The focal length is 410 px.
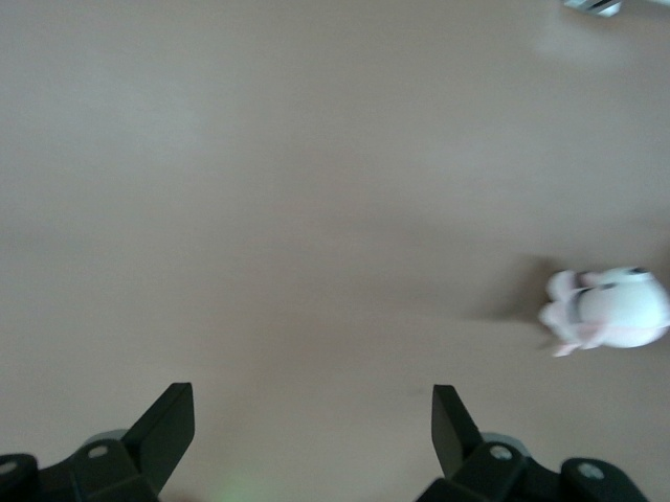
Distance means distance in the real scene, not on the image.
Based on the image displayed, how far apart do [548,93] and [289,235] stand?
452 mm

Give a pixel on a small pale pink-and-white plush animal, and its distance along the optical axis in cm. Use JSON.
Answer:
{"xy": [612, 309], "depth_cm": 54.9}

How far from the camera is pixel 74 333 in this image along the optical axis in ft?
1.977

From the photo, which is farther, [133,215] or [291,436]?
[291,436]

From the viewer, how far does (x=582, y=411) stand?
2.487 ft

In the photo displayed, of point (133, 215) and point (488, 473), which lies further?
point (133, 215)

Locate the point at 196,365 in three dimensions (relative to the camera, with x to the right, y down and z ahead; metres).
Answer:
(-0.224, 0.174, 0.638)

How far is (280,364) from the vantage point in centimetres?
65.7

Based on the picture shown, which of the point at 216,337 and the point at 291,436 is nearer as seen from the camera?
the point at 216,337

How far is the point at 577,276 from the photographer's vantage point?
2.165 feet

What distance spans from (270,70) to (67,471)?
1.814 ft

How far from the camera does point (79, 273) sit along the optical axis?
0.584 meters

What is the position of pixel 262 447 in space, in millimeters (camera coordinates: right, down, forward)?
(-129, 326, 686)

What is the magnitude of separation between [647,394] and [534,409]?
0.761 feet

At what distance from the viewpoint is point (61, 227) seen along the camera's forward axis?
56.8 centimetres

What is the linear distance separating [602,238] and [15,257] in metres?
0.915

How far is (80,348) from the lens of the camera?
609 millimetres

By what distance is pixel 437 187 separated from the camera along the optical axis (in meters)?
0.628
